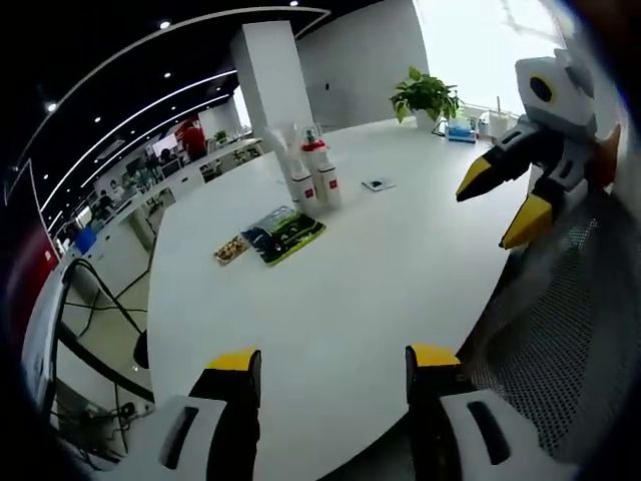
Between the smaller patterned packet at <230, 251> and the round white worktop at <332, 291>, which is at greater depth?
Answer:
The smaller patterned packet, I'd say.
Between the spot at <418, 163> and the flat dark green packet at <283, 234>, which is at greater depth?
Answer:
The spot at <418, 163>, I'd say.
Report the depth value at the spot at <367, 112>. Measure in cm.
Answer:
The depth is 239.9 centimetres.
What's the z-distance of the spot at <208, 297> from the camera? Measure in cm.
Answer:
About 26.9 centimetres.
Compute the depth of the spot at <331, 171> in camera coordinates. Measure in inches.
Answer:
Maybe 13.6 inches.
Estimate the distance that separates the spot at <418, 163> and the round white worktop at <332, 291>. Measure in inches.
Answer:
Just about 18.4 inches.
